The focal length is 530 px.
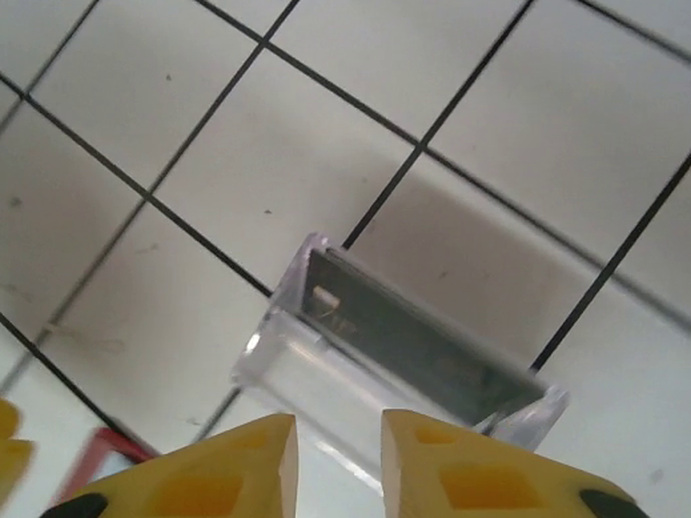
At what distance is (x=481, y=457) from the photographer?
0.073 metres

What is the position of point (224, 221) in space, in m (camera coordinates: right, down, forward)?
(-0.061, -0.019, 0.261)

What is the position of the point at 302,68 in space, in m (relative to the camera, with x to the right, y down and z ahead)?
(-0.022, -0.097, 0.264)

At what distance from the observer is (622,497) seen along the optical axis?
0.208ft

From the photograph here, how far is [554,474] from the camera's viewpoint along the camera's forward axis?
68 mm

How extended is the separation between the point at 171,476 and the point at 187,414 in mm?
196

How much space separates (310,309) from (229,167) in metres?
0.091

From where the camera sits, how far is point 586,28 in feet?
0.804

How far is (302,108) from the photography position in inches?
10.28

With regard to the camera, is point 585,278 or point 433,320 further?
point 585,278

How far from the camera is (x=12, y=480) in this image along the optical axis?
190 millimetres

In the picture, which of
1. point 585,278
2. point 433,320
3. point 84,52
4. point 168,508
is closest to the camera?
point 168,508

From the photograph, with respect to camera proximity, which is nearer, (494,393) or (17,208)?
(494,393)

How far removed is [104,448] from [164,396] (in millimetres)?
39

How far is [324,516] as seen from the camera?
238 mm

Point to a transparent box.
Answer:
(314, 368)

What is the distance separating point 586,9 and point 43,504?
35.7cm

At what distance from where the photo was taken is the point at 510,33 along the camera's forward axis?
0.250 meters
